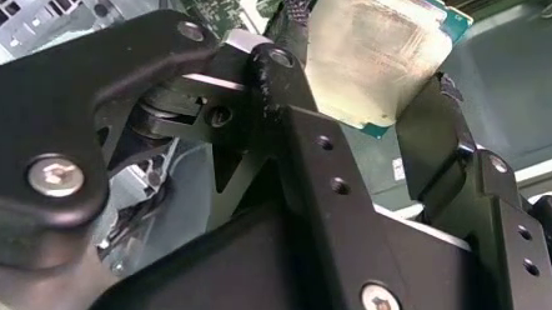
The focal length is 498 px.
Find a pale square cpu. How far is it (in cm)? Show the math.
Location: (376, 53)
Opposite edges: (308, 17), (426, 80)
Size in the image = sqrt((426 - 308)^2 + (80 - 17)^2) = 134 px
True size ≈ 4.1 cm
Distance from the camera = focal length * true size / size in the image = 498 * 4.1 / 134 = 15.2 cm
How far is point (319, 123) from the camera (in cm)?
9.3
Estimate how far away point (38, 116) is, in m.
0.067
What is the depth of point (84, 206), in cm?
6.0
